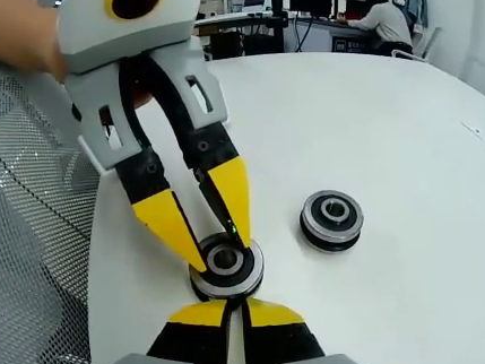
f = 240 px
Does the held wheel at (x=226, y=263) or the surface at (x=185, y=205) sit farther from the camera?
surface at (x=185, y=205)
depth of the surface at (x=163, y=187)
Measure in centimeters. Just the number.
11.0
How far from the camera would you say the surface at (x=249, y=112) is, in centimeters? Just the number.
30.2
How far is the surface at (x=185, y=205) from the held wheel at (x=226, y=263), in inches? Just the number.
2.9
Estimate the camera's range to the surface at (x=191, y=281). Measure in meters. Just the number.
0.126
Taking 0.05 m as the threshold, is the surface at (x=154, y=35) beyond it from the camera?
Yes.
